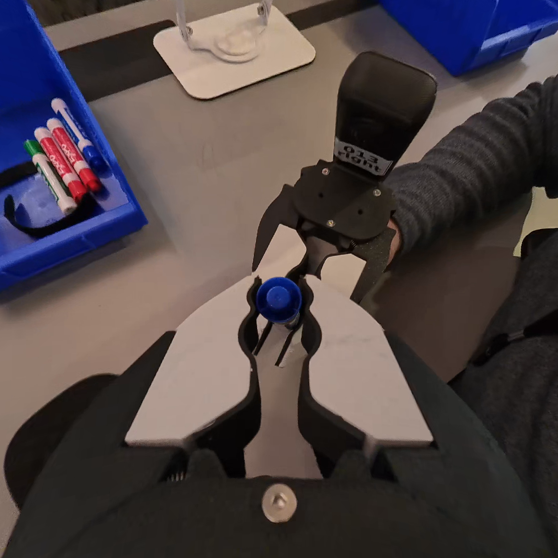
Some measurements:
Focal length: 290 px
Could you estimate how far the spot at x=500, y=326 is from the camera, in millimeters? 284 mm.
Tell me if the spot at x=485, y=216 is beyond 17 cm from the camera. Yes.
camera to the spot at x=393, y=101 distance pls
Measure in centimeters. 14.1 cm.
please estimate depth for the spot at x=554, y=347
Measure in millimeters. 214 mm.
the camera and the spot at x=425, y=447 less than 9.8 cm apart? Yes.
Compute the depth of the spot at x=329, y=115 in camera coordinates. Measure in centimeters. 45.7 cm.
